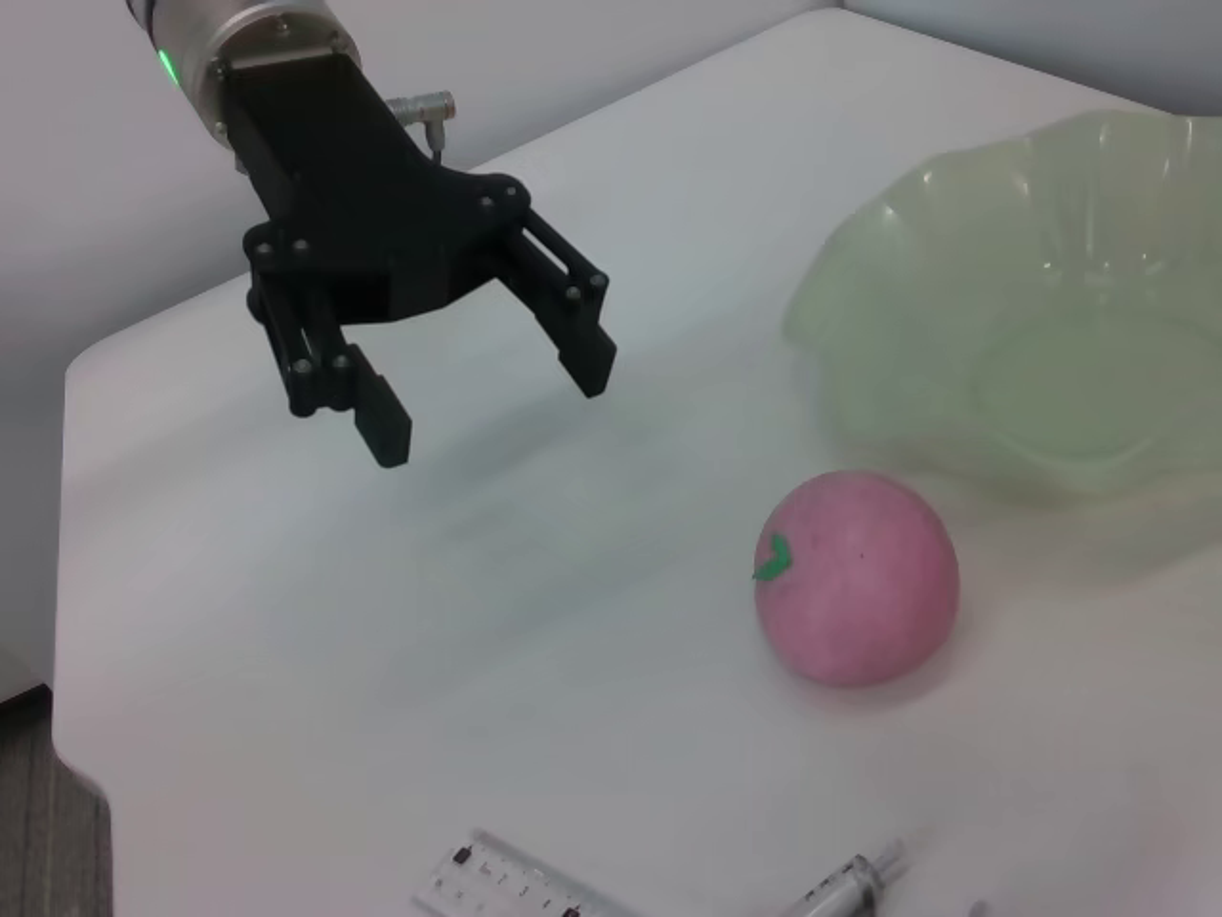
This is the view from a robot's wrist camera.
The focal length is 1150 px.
will need to grip the peach, how wide is it
Give it in inches. Answer: Around 2.4 inches.
